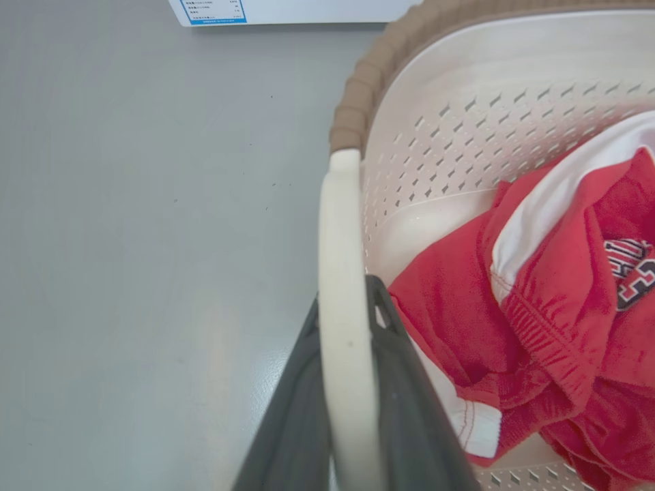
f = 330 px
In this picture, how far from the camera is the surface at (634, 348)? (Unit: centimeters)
15.3 centimeters or so.
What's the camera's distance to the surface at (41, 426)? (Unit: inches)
13.8 inches.
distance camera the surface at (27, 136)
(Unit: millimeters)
I'd estimate 424 millimeters.
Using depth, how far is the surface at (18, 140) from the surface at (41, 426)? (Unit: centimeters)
Straight line: 33.2 centimeters.
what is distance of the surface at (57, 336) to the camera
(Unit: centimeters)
About 37.1 centimeters.
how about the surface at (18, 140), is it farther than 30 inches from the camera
no
